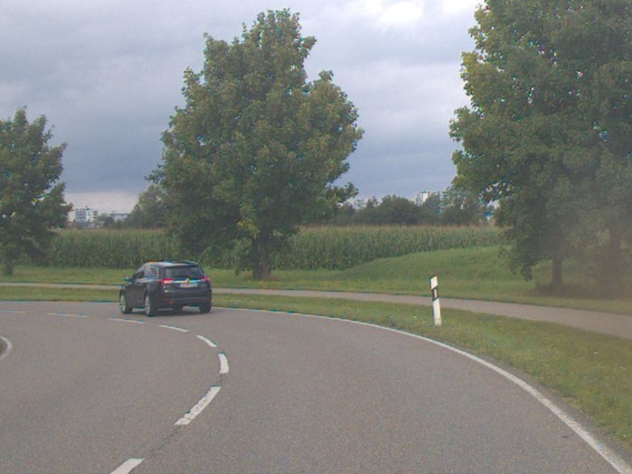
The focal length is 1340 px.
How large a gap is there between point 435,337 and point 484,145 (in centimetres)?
2011

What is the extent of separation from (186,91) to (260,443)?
49.2 metres

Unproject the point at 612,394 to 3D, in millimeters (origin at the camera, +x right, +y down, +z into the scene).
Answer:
(2876, 1461, 12859)

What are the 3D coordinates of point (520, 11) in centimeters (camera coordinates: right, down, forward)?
(643, -678, 4194)

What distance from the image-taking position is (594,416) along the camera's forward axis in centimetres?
1213

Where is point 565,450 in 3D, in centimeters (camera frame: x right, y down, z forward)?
(192, 157, 1024)

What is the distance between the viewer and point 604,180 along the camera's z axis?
38027 mm

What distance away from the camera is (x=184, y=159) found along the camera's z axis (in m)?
57.7

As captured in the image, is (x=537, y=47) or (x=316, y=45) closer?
(x=537, y=47)

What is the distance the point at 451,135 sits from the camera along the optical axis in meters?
42.7

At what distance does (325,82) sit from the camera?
59.5 meters

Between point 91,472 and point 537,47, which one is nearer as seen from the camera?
point 91,472

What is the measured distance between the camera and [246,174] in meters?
58.2

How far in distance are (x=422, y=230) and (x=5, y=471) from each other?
67.8 metres

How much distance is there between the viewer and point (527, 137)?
1522 inches

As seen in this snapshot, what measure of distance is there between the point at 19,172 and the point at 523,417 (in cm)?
6023

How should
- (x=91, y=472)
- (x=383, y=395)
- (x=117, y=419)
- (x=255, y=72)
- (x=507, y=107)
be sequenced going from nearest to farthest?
(x=91, y=472)
(x=117, y=419)
(x=383, y=395)
(x=507, y=107)
(x=255, y=72)

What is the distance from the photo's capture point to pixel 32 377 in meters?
18.8

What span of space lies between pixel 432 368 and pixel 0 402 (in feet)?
17.9

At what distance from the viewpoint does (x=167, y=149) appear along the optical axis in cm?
5813

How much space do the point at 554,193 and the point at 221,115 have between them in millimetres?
22157

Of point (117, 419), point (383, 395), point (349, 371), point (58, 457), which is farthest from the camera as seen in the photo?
point (349, 371)
